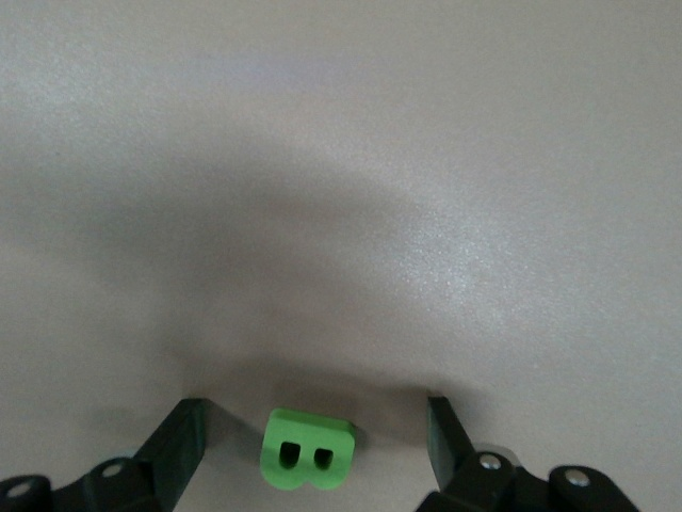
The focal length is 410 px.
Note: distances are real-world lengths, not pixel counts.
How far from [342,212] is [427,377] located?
65mm

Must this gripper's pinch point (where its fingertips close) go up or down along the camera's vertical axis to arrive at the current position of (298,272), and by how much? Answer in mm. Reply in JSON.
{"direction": "up", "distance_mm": 55}

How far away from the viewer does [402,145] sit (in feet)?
0.459

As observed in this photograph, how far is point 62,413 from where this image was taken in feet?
0.470

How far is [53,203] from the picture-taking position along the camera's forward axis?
13.8cm

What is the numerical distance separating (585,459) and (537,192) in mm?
99

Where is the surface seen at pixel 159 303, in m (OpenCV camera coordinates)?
(-0.063, 0.016, 0.142)

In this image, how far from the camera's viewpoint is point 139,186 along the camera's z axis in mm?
139

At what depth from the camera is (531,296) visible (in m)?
0.145

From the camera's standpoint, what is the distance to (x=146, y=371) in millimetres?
143

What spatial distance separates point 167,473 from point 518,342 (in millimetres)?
121

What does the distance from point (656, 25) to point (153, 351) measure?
20.5cm

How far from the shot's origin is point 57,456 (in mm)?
144

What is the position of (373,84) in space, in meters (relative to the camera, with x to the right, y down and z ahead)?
(0.010, -0.058, 0.138)

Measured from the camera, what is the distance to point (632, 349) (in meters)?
0.147

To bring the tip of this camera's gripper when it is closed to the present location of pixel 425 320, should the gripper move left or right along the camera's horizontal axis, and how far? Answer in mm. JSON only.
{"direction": "right", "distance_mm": 40}

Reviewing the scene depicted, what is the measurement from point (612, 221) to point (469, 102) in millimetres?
65

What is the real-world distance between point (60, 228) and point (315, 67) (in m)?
0.102

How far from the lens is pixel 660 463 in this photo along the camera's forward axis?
0.491 ft

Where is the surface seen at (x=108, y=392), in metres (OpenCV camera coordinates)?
(-0.082, 0.047, 0.143)

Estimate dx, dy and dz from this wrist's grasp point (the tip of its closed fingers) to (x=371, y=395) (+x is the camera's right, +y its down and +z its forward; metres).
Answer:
(0.021, -0.011, -0.018)

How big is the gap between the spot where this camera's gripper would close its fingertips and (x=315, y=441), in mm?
24
